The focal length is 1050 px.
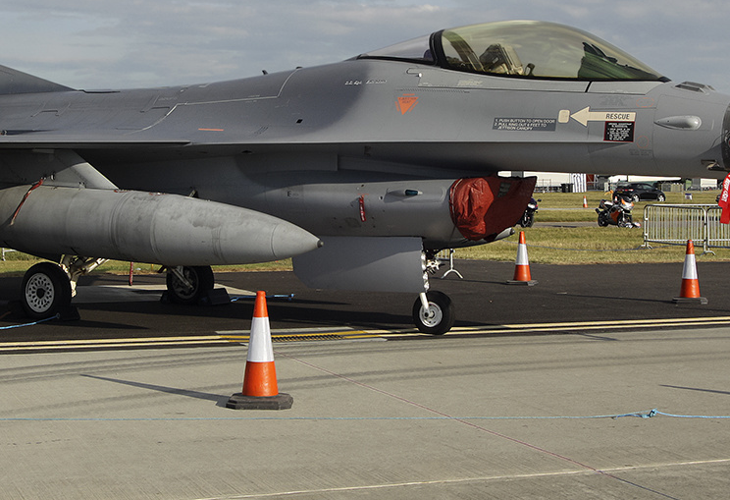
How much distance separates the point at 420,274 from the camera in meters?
10.7

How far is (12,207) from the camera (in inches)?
460

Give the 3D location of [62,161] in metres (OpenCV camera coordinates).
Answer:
(-3.46, -1.01, 11.87)

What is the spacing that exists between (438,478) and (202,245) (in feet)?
17.8

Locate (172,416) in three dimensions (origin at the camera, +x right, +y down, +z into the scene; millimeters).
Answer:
(-1277, 1093, 6987)

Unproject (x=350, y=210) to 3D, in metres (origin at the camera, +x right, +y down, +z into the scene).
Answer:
(-0.15, -0.42, 11.02)

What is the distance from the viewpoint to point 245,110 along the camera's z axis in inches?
468

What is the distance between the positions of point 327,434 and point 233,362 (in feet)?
9.42

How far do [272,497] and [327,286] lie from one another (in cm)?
587

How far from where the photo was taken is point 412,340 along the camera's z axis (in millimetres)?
10739

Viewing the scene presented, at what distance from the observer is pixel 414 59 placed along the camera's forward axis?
11142 millimetres

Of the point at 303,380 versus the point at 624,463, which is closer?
the point at 624,463

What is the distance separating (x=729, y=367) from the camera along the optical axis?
908 centimetres

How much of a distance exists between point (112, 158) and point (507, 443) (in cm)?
766

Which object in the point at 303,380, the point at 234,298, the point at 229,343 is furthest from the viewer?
the point at 234,298

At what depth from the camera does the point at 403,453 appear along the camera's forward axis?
6069 mm

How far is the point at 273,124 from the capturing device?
1153 cm

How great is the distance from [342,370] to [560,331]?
3.54m

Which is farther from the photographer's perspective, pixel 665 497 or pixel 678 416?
pixel 678 416

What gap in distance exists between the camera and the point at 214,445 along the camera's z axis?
244 inches

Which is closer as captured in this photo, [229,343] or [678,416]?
[678,416]

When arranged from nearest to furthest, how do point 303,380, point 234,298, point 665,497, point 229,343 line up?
1. point 665,497
2. point 303,380
3. point 229,343
4. point 234,298

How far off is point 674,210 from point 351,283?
21997mm
